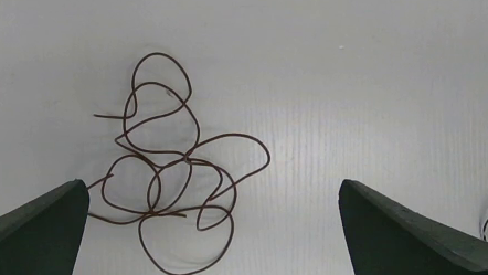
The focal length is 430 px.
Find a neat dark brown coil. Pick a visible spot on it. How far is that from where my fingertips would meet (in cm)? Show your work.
Where the fingertips would meet: pixel (211, 190), depth ~ 14.9 cm
Neat dark brown coil: pixel (227, 183), depth ~ 32.4 cm
Ahead = object depth - fingertip depth = 32.4 - 14.9 = 17.5 cm
Right of the fingertips ~ 1.0 cm
Down from the fingertips ~ 1.5 cm
Straight-line distance = sqrt(ahead**2 + right**2 + down**2) = sqrt(17.5**2 + 1.0**2 + 1.5**2) = 17.6 cm
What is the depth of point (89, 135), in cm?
31.7
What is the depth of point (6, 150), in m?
0.313
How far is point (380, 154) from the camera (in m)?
0.331
